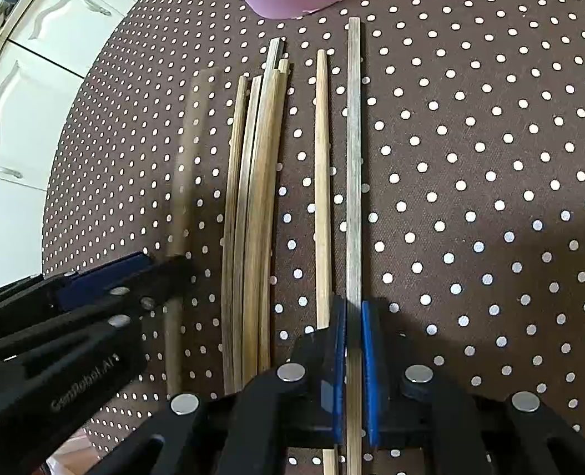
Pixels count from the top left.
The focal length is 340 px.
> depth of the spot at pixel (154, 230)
approximately 7.1 inches
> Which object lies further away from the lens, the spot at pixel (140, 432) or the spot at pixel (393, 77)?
the spot at pixel (393, 77)
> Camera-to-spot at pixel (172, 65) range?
approximately 7.7 inches
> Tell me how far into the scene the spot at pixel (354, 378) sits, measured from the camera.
approximately 4.6 inches
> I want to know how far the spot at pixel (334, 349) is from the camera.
approximately 3.4 inches
